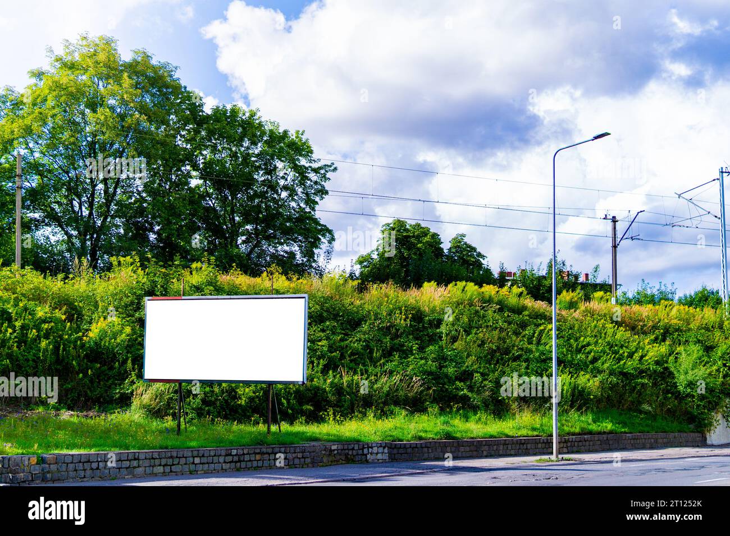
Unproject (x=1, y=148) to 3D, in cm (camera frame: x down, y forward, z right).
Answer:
(-623, 3384, -1886)

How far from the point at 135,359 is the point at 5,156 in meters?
20.3

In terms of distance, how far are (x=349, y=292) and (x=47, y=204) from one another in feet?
61.1

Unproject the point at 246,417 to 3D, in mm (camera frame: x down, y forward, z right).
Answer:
(4438, 19250, -3509)

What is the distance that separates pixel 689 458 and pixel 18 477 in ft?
64.6

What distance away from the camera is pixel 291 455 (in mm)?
15906

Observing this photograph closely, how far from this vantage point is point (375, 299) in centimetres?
2825

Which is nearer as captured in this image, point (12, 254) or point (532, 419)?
point (532, 419)

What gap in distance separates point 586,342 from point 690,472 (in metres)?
13.2

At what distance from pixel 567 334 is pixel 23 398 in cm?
2225

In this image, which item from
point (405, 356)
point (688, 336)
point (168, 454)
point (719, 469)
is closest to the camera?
point (168, 454)

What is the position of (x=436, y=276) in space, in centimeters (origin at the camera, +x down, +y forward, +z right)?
(62, 4675, 510)

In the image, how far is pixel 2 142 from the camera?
33.7 m

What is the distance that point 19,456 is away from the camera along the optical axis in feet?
41.1

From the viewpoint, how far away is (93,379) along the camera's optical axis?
19.5 m

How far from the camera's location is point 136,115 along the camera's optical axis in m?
33.8

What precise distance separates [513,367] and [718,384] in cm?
968

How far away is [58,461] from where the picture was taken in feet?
42.0

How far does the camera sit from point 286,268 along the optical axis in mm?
39469

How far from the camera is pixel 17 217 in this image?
88.0 feet

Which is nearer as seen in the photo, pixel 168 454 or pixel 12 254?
pixel 168 454
